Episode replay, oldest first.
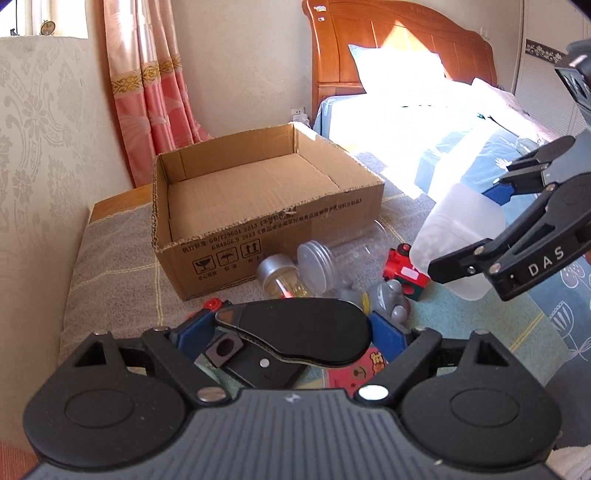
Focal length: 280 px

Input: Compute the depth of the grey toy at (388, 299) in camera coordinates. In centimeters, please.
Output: 22.7 centimeters
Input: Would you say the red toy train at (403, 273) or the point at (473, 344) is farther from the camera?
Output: the red toy train at (403, 273)
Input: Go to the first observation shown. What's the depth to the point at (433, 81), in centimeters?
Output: 126.6 centimeters
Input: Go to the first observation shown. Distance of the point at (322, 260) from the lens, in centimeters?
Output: 25.3 centimeters
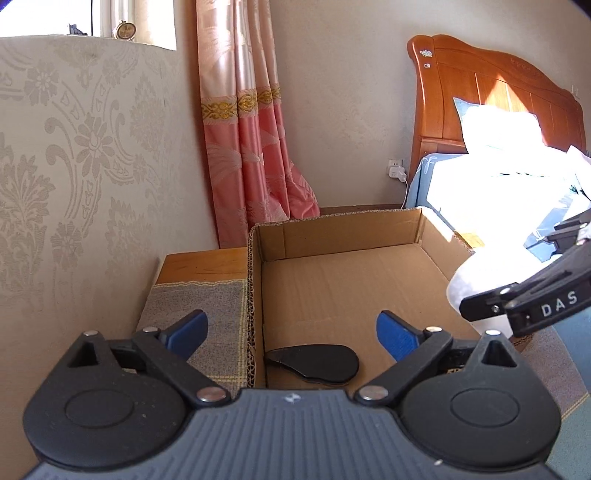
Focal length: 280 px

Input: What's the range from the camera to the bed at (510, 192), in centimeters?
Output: 81.6 centimeters
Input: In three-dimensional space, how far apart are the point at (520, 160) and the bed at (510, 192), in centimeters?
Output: 44.8 centimeters
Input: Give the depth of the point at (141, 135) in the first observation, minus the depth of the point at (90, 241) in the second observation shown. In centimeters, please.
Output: 48.1 centimeters
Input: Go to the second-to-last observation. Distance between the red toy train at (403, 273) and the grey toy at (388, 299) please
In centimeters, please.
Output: 5.1 centimeters
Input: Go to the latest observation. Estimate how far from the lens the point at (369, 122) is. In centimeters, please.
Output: 124.9 centimeters
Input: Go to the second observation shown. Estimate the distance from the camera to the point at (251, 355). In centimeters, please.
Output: 18.9 centimeters
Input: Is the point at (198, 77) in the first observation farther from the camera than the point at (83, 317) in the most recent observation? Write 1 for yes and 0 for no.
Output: 1
